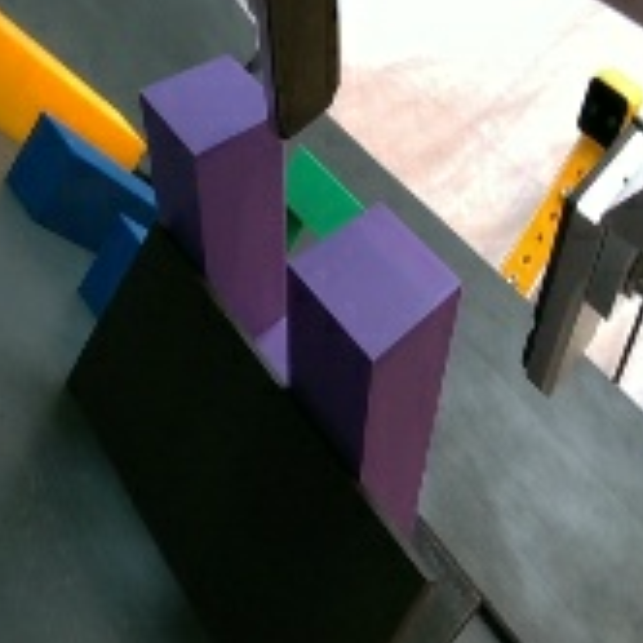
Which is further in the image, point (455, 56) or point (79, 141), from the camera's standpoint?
point (455, 56)

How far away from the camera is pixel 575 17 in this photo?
60.0 cm

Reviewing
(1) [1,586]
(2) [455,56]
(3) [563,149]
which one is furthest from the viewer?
(2) [455,56]

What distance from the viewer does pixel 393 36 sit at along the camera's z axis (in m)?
0.69

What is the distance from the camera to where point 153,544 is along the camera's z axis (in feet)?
0.56

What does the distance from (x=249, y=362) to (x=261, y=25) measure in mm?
65

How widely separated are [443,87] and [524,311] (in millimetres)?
253

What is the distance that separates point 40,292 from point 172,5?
387 millimetres

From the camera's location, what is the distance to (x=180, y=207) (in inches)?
7.26

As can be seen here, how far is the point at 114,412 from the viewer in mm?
188

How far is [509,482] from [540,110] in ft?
1.10

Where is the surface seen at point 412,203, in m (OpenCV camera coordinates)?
(0.082, -0.080, 0.545)

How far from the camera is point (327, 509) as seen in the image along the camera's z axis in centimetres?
14.9

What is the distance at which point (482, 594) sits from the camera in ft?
1.14

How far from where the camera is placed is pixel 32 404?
17.8 centimetres

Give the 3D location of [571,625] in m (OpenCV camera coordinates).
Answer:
(0.145, 0.133, 0.339)

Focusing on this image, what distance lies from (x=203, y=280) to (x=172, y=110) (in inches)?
1.46

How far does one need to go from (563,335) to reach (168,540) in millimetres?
114

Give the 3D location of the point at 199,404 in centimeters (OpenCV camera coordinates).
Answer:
(-3.4, 1.8, 17.3)

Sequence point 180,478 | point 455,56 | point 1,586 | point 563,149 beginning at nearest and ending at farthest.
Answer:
point 1,586, point 180,478, point 563,149, point 455,56

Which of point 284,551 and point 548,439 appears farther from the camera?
point 548,439

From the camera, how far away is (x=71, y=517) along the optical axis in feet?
0.51

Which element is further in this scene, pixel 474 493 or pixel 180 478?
pixel 474 493
